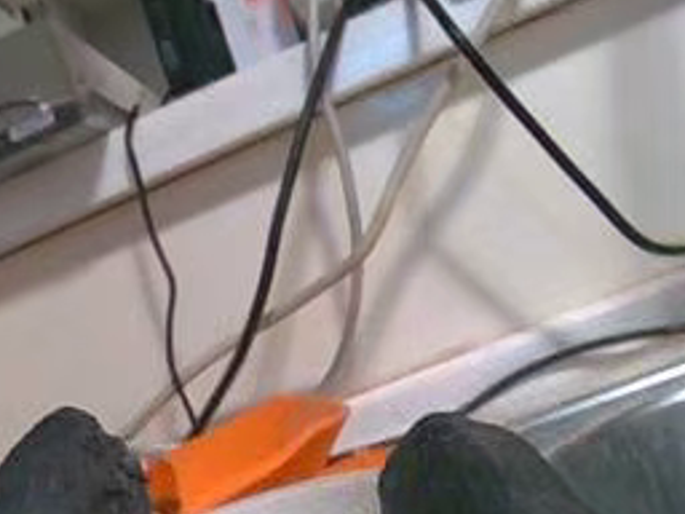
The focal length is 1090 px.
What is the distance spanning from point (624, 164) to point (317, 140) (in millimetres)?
178

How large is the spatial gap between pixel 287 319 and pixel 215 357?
0.05 metres

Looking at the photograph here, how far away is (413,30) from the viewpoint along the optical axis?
62.1cm

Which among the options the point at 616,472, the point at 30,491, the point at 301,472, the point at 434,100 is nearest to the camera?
the point at 30,491

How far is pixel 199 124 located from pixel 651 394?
11.29 inches

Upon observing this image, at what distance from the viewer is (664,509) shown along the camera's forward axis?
0.54 metres

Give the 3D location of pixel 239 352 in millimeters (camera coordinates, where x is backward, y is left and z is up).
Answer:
(-593, 57, -53)

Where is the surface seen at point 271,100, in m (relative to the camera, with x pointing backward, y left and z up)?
(-0.629, 0.042, 0.088)

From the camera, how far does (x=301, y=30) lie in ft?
2.21

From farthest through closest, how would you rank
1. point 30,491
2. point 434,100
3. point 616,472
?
point 434,100 → point 616,472 → point 30,491

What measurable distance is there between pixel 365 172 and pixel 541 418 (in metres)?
0.18

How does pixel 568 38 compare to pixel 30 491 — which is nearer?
pixel 30 491

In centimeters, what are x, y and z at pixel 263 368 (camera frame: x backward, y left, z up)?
(-66.9, 4.9, -6.9)

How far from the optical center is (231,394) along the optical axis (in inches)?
26.49

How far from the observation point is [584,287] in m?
0.67

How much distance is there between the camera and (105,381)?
25.94 inches

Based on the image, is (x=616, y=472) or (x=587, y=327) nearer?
(x=616, y=472)

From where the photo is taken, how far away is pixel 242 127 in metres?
0.63

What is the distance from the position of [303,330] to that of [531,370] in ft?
0.45

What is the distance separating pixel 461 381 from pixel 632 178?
0.15 m

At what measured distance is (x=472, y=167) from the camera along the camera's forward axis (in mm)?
665

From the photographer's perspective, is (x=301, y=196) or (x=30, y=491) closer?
(x=30, y=491)

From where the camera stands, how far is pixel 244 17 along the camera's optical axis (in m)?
0.70
